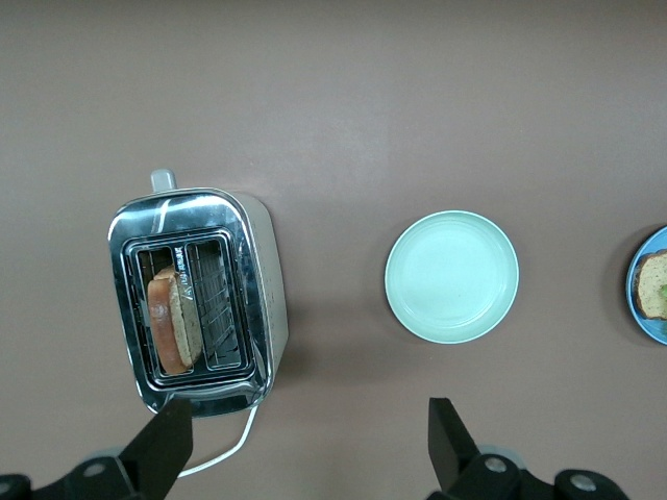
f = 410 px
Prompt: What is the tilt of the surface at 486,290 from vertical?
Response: Approx. 87 deg

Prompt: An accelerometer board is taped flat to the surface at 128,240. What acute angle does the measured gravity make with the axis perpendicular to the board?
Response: Approx. 7 deg

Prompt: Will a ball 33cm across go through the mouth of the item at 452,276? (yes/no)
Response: No

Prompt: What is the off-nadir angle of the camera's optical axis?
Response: Approx. 6 deg

